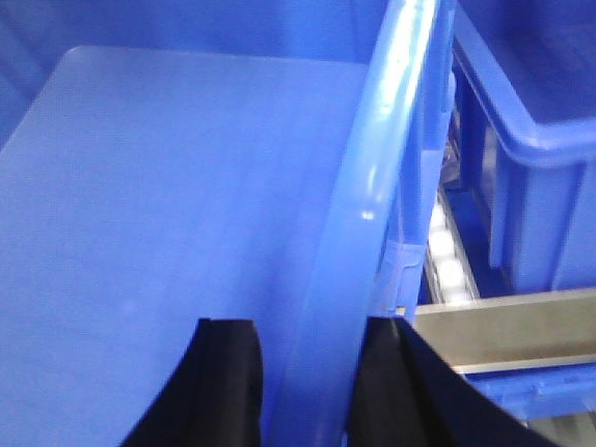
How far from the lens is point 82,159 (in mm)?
349

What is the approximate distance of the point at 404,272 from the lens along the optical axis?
0.32 meters

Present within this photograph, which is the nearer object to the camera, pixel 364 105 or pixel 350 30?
pixel 364 105

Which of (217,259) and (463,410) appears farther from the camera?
(217,259)

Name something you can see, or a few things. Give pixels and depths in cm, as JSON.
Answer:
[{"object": "bin floor", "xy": [173, 188], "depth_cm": 31.7}, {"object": "steel rail", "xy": [525, 328], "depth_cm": 42.2}]

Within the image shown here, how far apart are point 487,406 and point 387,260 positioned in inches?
7.19

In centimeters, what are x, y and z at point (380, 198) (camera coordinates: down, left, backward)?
(-0.6, -2.0, -12.5)

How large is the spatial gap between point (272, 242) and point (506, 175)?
161 millimetres

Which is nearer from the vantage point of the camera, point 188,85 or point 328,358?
point 328,358

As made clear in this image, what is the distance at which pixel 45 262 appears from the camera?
30.8 cm

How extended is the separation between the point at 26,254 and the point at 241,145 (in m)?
0.15

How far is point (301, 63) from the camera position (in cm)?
34.2

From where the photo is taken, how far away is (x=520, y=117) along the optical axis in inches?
11.74

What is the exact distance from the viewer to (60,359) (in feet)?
0.94

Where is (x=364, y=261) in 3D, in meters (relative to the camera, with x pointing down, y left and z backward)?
(0.008, -0.015, -0.114)

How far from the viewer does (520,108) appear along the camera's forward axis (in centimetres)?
30.5

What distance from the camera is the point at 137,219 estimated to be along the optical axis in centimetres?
31.3

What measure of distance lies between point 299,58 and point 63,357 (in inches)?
9.14
